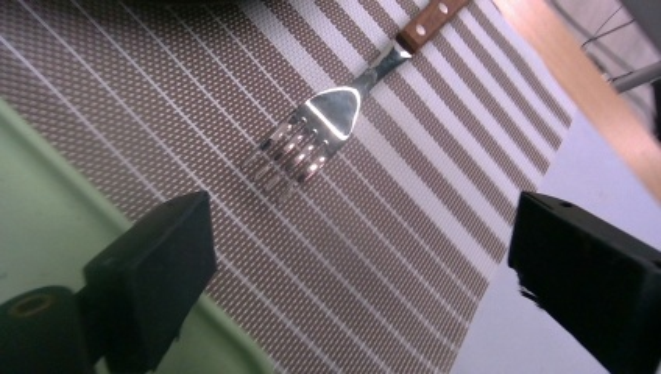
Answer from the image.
[request] Would you say the wooden handle near (431,22) is behind pixel (356,151), depth-wise, from the camera's view?
[reply] yep
[request] From this vantage point, how far off is pixel (311,292)? Measure in cm. Leave out the unit.
[reply] 13
[request] For pixel (357,83) and pixel (455,86), whose distance to the camera is larger?
[reply] pixel (455,86)
[request] depth from camera for pixel (368,201)
Measure in cm. Leave out the unit.
[reply] 14
